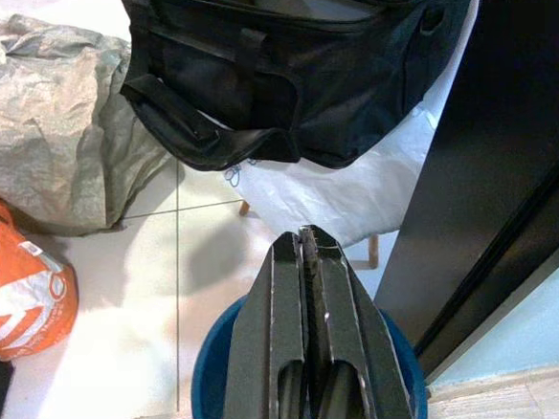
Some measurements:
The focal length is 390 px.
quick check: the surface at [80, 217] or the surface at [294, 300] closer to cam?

surface at [294, 300]

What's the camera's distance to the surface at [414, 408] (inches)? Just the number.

19.3

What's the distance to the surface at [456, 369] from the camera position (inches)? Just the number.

24.7

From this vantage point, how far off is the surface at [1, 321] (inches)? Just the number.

27.0

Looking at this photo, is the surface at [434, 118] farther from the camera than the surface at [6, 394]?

no

